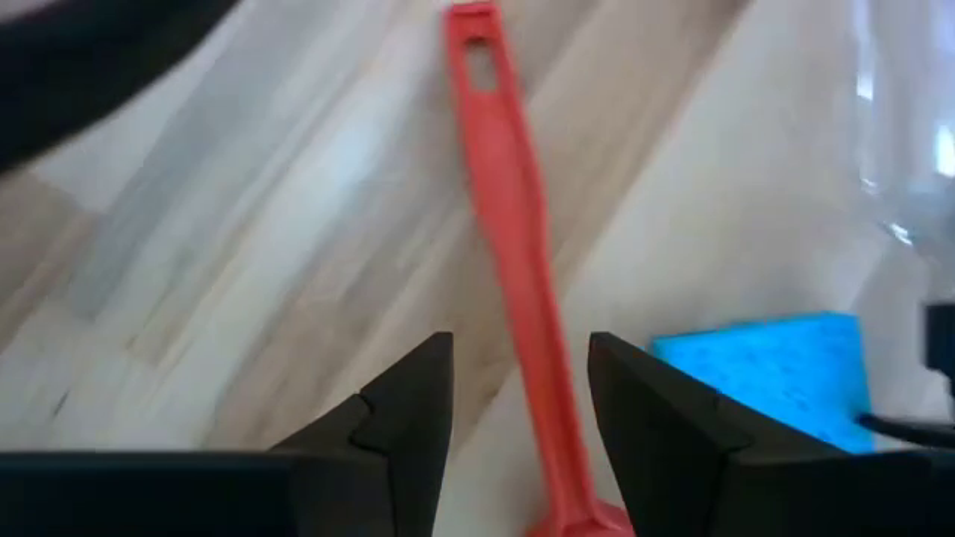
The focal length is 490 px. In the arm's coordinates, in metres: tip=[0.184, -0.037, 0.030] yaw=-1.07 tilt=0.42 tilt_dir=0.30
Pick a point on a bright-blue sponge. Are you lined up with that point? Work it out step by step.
Bright-blue sponge: pixel (784, 364)
Spot straight below the gripper: (500, 342)
Gap right in the picture ≈ 0.086 m
Gap up in the picture ≈ -0.007 m
Picture right, in the arm's axes = (cos(yaw), sin(yaw)) = (cos(-1.07), sin(-1.07)) = (0.480, -0.877)
Picture up, in the arm's axes = (-sin(yaw), cos(yaw)) = (0.877, 0.480)
Move = gap right × picture right + gap up × picture up = 0.086 × (0.480, -0.877) + (-0.007) × (0.877, 0.480) = (0.035, -0.079) m
Target = tip + move = (0.184, -0.037) + (0.035, -0.079) = (0.219, -0.116) m
Length of the move = √(0.035² + (-0.079)²) = 0.086 m
Lined up (within 0.02 m)? 0.086 ≥ 0.02, so no
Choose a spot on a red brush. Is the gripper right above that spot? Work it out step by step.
Red brush: pixel (499, 151)
Spot straight below the gripper: (500, 342)
Gap right in the picture ≈ -0.001 m
Gap up in the picture ≈ 0.059 m
Picture right, in the arm's axes = (cos(yaw), sin(yaw)) = (cos(-1.07), sin(-1.07)) = (0.480, -0.877)
Picture up, in the arm's axes = (-sin(yaw), cos(yaw)) = (0.877, 0.480)
Move = gap right × picture right + gap up × picture up = -0.001 × (0.480, -0.877) + 0.059 × (0.877, 0.480) = (0.051, 0.029) m
Target = tip + move = (0.184, -0.037) + (0.051, 0.029) = (0.235, -0.008) m
Length of the move = √(0.051² + 0.029²) = 0.059 m
Lined up (within 0.02 m)? 0.059 ≥ 0.02, so no
